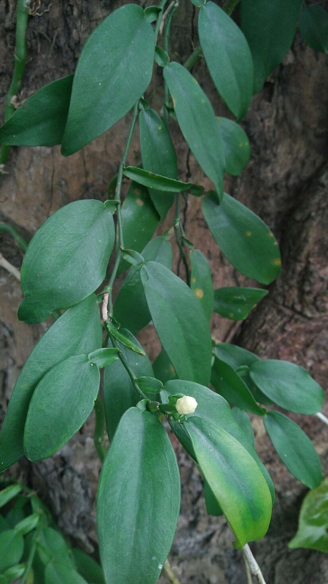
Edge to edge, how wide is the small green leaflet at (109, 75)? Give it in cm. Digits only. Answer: 3.5
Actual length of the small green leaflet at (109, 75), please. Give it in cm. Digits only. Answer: 8.0
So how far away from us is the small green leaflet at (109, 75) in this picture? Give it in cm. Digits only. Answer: 25.8
